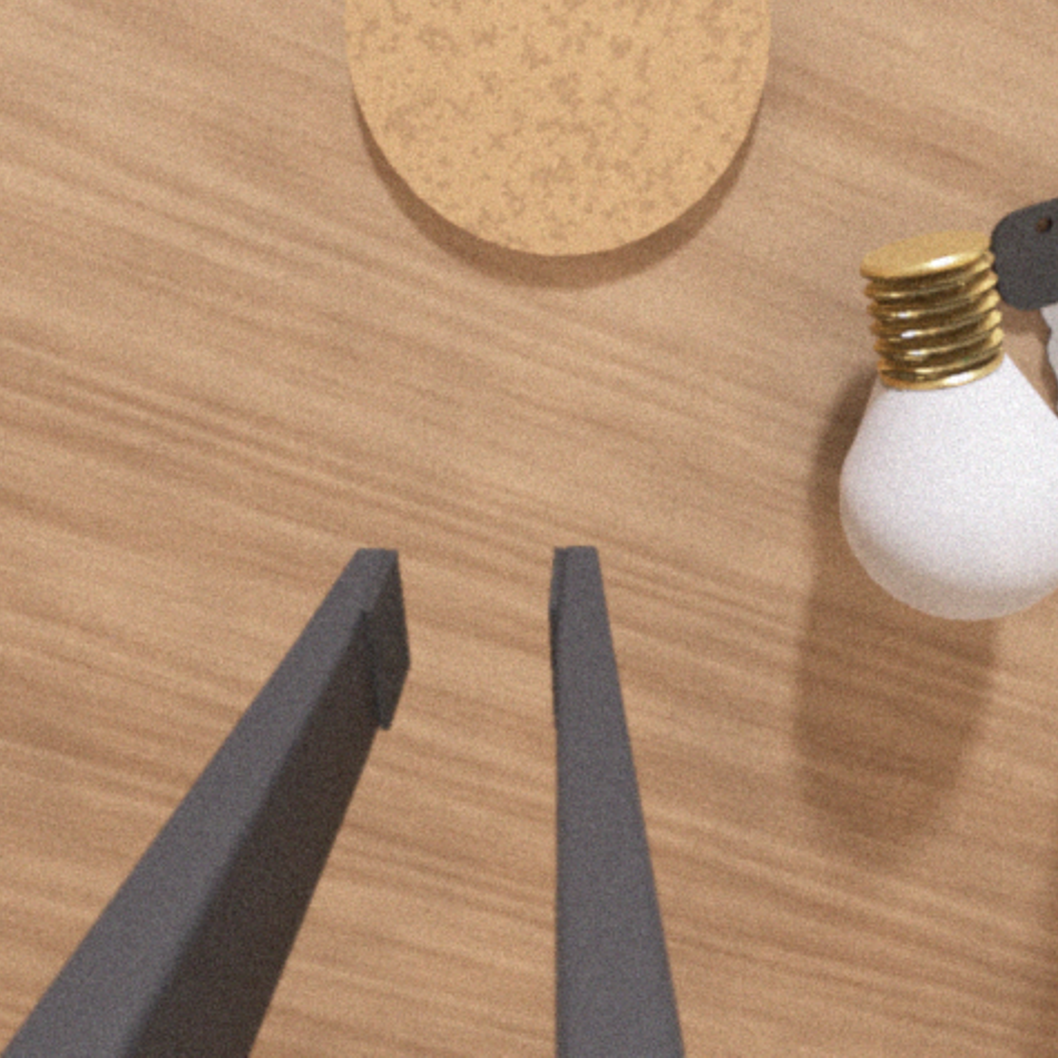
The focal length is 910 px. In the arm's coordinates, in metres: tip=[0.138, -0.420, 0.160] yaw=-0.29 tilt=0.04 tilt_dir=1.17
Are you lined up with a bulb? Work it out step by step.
Bulb: pixel (956, 446)
Going straight down, the gripper lands at: (534, 381)
Error right in the picture ≈ 0.087 m
Error up in the picture ≈ -0.001 m
Picture right, in the arm's axes = (cos(yaw), sin(yaw)) = (cos(-0.29), sin(-0.29)) = (0.958, -0.286)
Picture up, in the arm's axes = (-sin(yaw), cos(yaw)) = (0.286, 0.958)
Move = error right * picture right + error up * picture up = 0.087 * (0.958, -0.286) + (-0.001) * (0.286, 0.958) = (0.083, -0.026) m
New position = tip + move = (0.138, -0.420) + (0.083, -0.026) = (0.221, -0.446) m
Length of the move = sqrt(0.083^2 + (-0.026)^2) = 0.087 m
Lined up (within 0.02 m)? 0.087 >= 0.02, so no
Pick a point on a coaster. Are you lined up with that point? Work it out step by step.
Coaster: pixel (557, 25)
Going straight down, the gripper lands at: (534, 381)
Error right in the picture ≈ 0.009 m
Error up in the picture ≈ 0.078 m
Picture right, in the arm's axes = (cos(yaw), sin(yaw)) = (cos(-0.29), sin(-0.29)) = (0.958, -0.286)
Picture up, in the arm's axes = (-sin(yaw), cos(yaw)) = (0.286, 0.958)
Move = error right * picture right + error up * picture up = 0.009 * (0.958, -0.286) + 0.078 * (0.286, 0.958) = (0.031, 0.072) m
New position = tip + move = (0.138, -0.420) + (0.031, 0.072) = (0.169, -0.348) m
Length of the move = sqrt(0.031^2 + 0.072^2) = 0.078 m
Lined up (within 0.02 m)? 0.078 >= 0.02, so no
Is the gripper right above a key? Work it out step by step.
Key: pixel (1052, 283)
Going straight down, the gripper lands at: (534, 381)
Error right in the picture ≈ 0.121 m
Error up in the picture ≈ 0.021 m
Picture right, in the arm's axes = (cos(yaw), sin(yaw)) = (cos(-0.29), sin(-0.29)) = (0.958, -0.286)
Picture up, in the arm's axes = (-sin(yaw), cos(yaw)) = (0.286, 0.958)
Move = error right * picture right + error up * picture up = 0.121 * (0.958, -0.286) + 0.021 * (0.286, 0.958) = (0.122, -0.014) m
New position = tip + move = (0.138, -0.420) + (0.122, -0.014) = (0.260, -0.434) m
Length of the move = sqrt(0.122^2 + (-0.014)^2) = 0.123 m
Lined up (within 0.02 m)? 0.123 >= 0.02, so no
